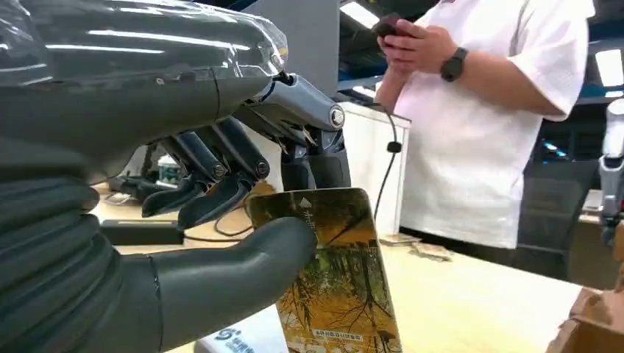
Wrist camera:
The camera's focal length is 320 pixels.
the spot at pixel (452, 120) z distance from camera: 65.5 cm
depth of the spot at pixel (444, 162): 66.7 cm
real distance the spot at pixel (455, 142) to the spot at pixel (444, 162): 4.7 cm
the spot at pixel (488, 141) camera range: 62.1 cm
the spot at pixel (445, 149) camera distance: 66.4 cm
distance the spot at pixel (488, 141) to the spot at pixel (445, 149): 8.1 cm
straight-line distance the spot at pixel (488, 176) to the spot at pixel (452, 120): 13.4 cm
